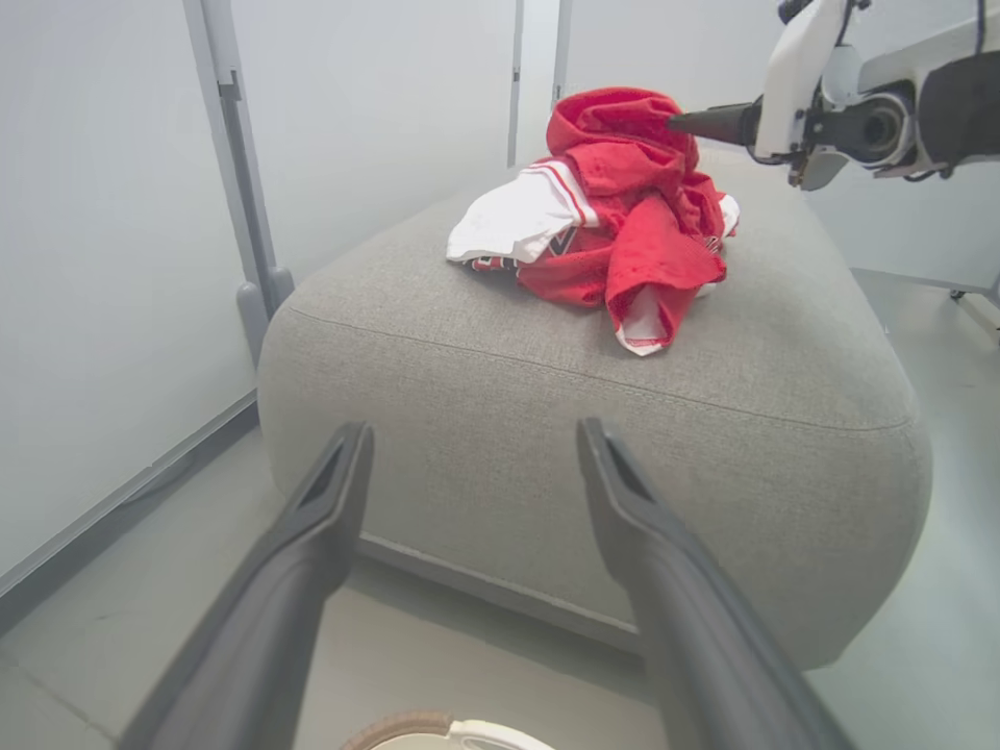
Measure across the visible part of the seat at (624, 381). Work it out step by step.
Real size ≈ 50.0 cm
Opposite edges: (278, 312), (929, 443)
Size in pixels = √((929 - 278)² + (443 - 312)²) = 664 px
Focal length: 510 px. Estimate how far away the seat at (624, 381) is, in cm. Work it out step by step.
Depth = focal length × real size / size in pixels = 510 × 50.0 / 664 = 38.4 cm
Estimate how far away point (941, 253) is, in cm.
114.0
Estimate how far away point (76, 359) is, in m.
0.526
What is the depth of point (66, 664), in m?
0.489
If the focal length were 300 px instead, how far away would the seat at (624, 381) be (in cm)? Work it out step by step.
Depth = focal length × real size / size in pixels = 300 × 50.0 / 664 = 22.6 cm
